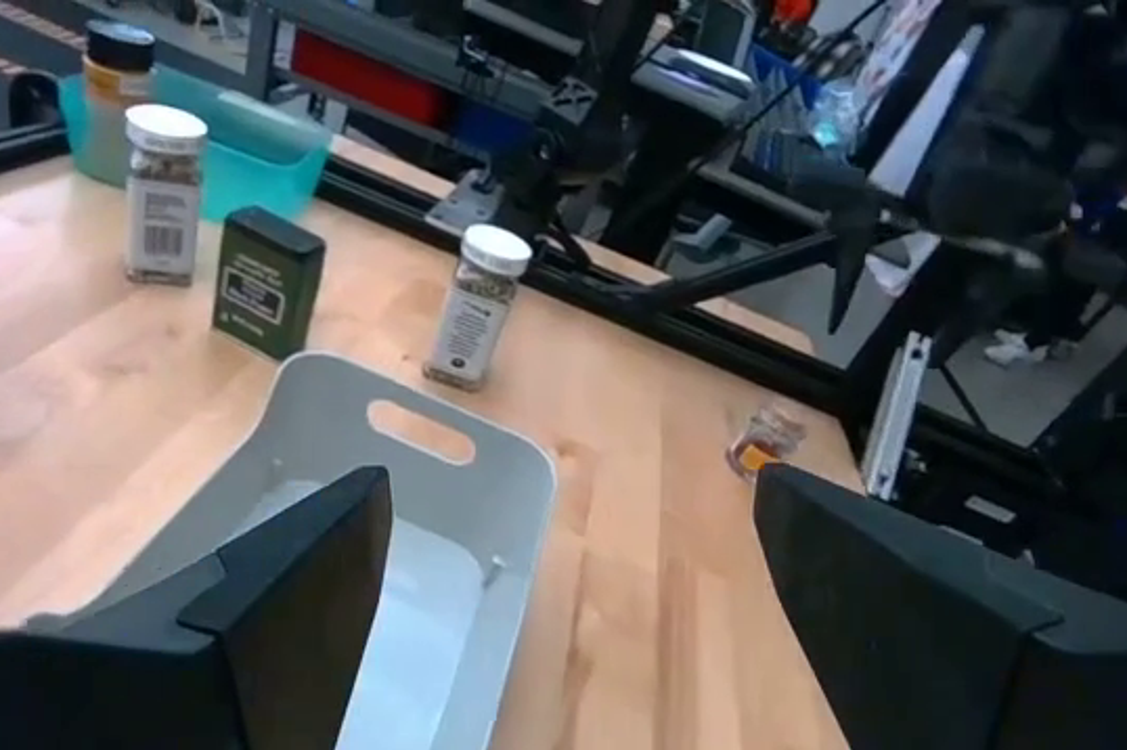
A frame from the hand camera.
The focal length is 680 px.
Operator: Please tell me how long the white-lidded jar at column 168, row 133 is.
[1] 1173 mm
[2] 112 mm
[3] 536 mm
[4] 245 mm
Robot: 2
Operator: Figure out whether the white-lidded jar at column 168, row 133 or the teal bin at column 241, row 158 is nearer the camera.
[1] the white-lidded jar
[2] the teal bin
Robot: 1
